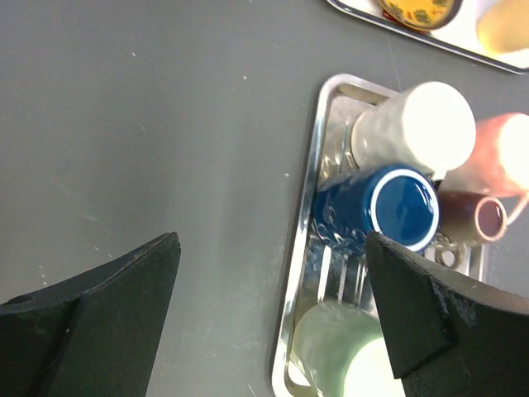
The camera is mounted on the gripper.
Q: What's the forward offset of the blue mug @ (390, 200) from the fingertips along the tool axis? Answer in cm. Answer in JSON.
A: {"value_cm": 9.2}
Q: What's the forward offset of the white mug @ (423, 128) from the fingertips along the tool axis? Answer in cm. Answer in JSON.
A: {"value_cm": 15.0}
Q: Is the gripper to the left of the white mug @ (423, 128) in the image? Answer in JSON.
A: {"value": true}
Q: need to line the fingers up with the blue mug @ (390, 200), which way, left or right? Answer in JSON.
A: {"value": "right"}
